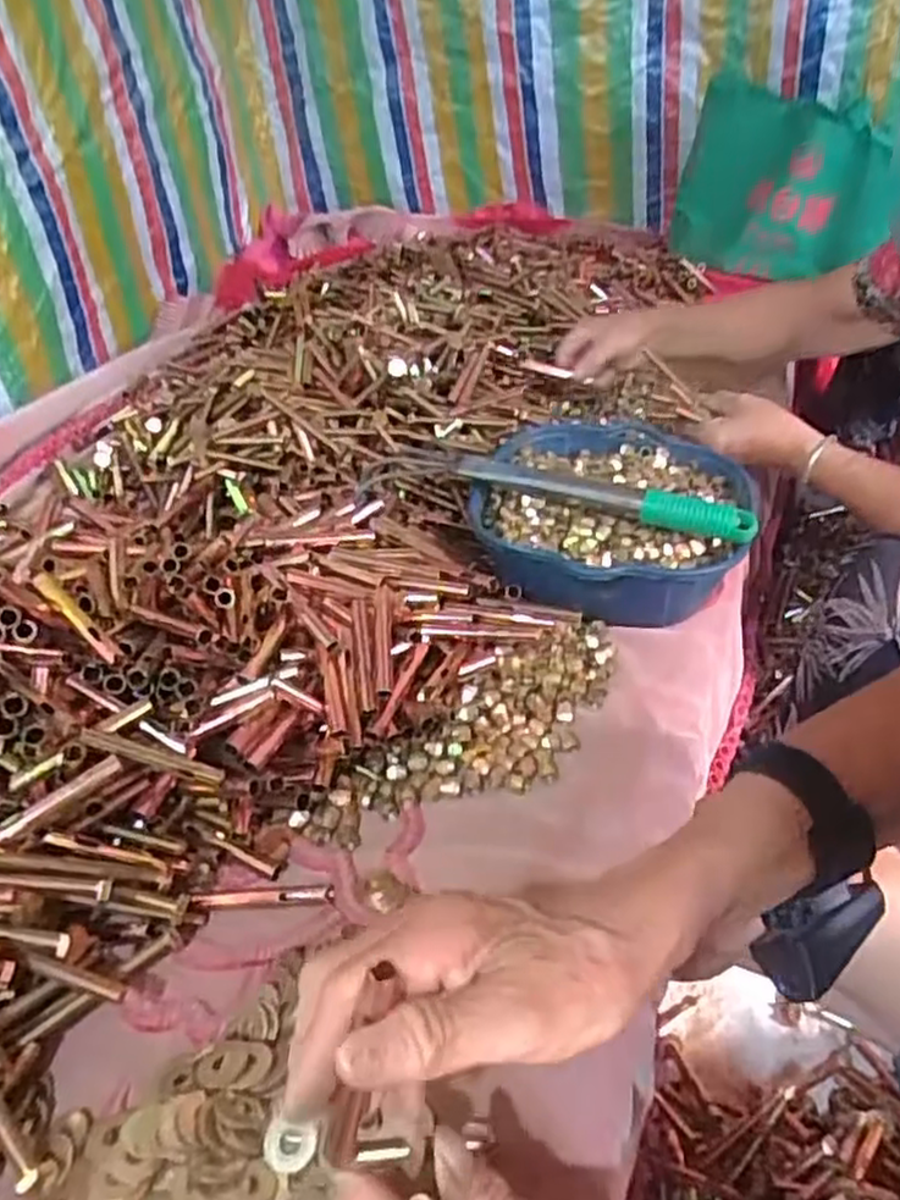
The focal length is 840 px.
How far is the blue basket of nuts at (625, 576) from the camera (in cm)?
73.2
